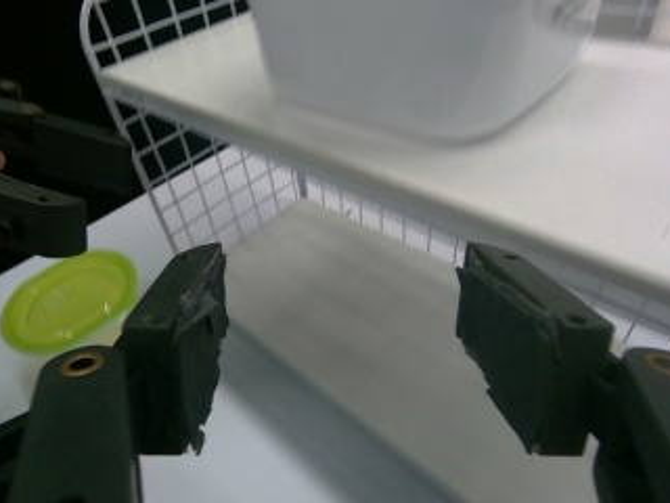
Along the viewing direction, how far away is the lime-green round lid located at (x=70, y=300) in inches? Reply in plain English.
Estimated at 13.3in.
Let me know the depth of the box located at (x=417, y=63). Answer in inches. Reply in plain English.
Roughly 5.8in from the viewpoint.
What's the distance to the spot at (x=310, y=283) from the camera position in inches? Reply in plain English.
Roughly 15.0in from the viewpoint.
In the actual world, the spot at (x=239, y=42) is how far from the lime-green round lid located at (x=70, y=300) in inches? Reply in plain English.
About 9.0in apart.
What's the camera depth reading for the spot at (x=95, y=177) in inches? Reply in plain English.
The spot at (x=95, y=177) sits about 7.8in away.
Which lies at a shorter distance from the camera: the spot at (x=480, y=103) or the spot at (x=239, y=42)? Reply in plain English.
The spot at (x=480, y=103) is nearer.
